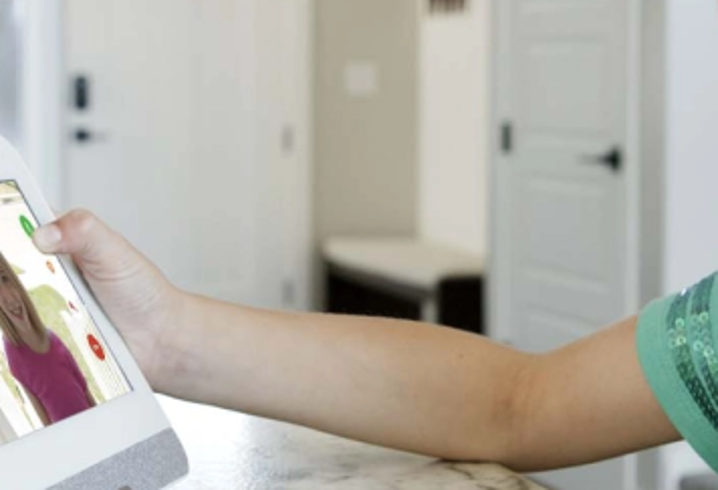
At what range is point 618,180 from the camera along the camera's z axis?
13.3ft

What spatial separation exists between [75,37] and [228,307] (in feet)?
17.8

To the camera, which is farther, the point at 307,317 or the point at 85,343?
the point at 307,317

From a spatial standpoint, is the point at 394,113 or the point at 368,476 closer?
the point at 368,476

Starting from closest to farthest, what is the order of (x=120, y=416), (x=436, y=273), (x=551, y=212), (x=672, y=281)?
(x=120, y=416), (x=672, y=281), (x=551, y=212), (x=436, y=273)

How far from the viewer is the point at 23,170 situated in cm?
110

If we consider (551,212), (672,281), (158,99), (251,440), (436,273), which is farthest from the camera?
(158,99)

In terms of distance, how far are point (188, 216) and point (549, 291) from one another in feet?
8.01

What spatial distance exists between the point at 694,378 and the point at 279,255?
5.67 metres

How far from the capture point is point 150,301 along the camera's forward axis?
1.14m

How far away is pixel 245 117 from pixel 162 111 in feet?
1.08

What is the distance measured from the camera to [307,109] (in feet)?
22.2

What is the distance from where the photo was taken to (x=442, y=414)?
1.19m

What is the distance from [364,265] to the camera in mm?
6076

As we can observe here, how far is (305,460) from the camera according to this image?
1.16 meters

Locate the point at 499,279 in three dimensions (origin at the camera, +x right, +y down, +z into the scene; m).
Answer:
(0.41, 0.10, 4.91)

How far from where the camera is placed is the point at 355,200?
6.88 m

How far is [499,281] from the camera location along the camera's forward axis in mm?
4908

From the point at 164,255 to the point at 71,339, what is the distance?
5.66 meters

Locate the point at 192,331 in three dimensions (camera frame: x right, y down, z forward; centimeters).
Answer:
(-11, 6, 117)

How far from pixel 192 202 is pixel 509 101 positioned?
2166 mm

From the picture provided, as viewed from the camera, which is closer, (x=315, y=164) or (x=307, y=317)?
(x=307, y=317)

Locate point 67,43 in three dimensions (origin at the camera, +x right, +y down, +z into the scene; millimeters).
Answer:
(-1087, -756, 6399)
